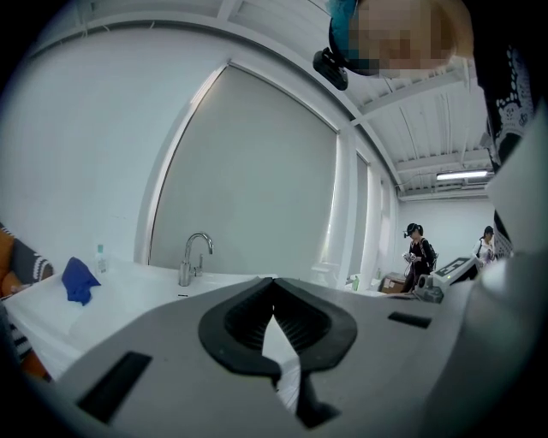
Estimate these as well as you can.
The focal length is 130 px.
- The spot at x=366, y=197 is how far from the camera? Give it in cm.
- The depth is 196.1 centimeters.
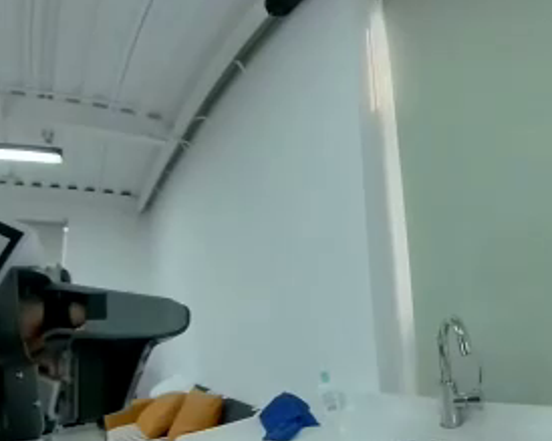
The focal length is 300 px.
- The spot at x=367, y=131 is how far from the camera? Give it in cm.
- The depth is 104.8 centimeters.
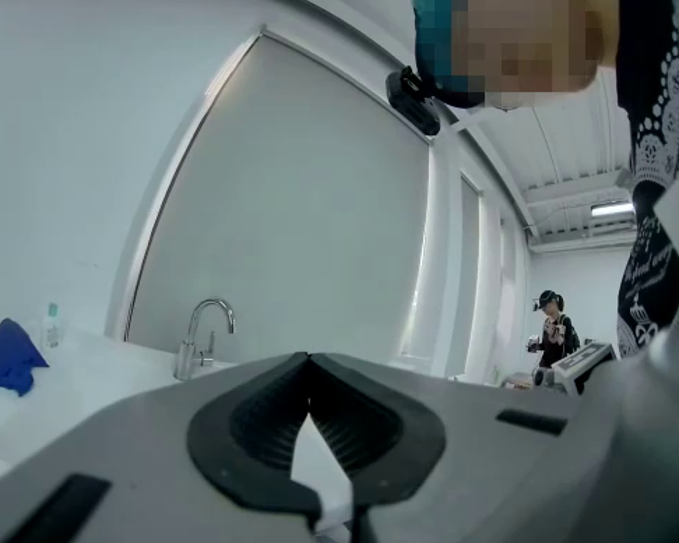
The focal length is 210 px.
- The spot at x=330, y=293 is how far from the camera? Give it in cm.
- The depth is 105.0 centimeters.
